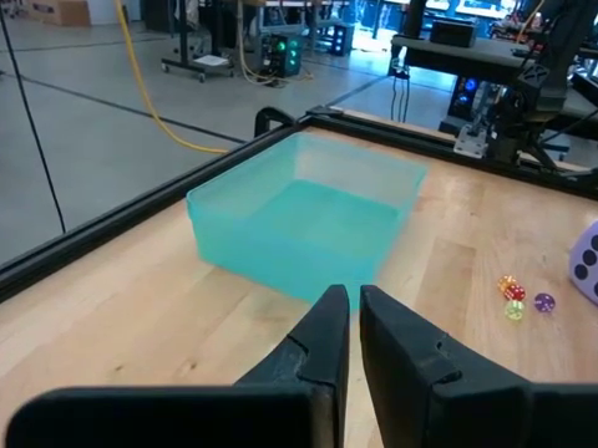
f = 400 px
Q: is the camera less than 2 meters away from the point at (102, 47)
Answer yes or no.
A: No.
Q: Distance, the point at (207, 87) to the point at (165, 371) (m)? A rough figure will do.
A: My estimate is 4.14 meters.
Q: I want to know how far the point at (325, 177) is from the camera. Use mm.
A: 567 millimeters or so.
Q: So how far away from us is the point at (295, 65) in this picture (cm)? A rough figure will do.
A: It's roughly 486 centimeters from the lens.
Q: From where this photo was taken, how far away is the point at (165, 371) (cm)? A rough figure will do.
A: About 29 centimeters.
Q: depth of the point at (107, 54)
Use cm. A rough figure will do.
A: 476 centimeters, roughly.
